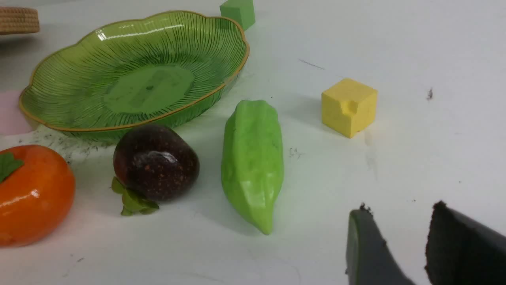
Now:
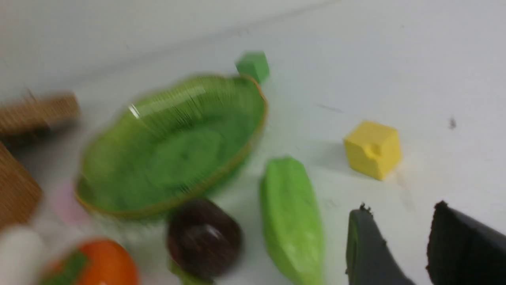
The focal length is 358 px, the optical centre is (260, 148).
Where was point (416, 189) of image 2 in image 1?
[383, 151]
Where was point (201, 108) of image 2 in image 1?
[175, 44]
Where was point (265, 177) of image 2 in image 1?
[234, 116]
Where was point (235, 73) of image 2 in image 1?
[219, 16]
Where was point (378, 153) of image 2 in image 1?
[354, 111]
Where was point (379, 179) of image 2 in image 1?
[348, 136]
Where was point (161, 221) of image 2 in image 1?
[113, 146]
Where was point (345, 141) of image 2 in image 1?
[323, 95]
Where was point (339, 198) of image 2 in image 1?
[305, 150]
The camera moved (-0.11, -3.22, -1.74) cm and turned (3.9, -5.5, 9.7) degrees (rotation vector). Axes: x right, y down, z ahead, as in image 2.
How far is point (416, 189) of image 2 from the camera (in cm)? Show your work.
Same point in image 1: (383, 151)
Lens distortion: small
With the camera's turn undone = (383, 151) rotated by (-3.9, 5.5, -9.7) degrees = (424, 151)
Parallax in y = 151 - 189 = -38 px
Pixels from centre = 151 - 148 = 3 px
Depth = (focal length * move down - pixels from centre * move ahead) / parallax = (358 * (-3.22) - 3 * (-1.74)) / (-38) = (-1152.76 - (-5.22)) / (-38) = -1147.54 / (-38) = 30.2 cm
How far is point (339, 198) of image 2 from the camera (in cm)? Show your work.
Same point in image 1: (305, 150)
Lens distortion: small
With the camera's turn undone = (305, 150) rotated by (-3.9, 5.5, -9.7) degrees = (342, 164)
Parallax in y = 164 - 198 = -34 px
Pixels from centre = 164 - 148 = 16 px
Depth = (focal length * move down - pixels from centre * move ahead) / parallax = (358 * (-3.22) - 16 * (-1.74)) / (-34) = (-1152.76 - (-27.84)) / (-34) = -1124.92 / (-34) = 33.1 cm
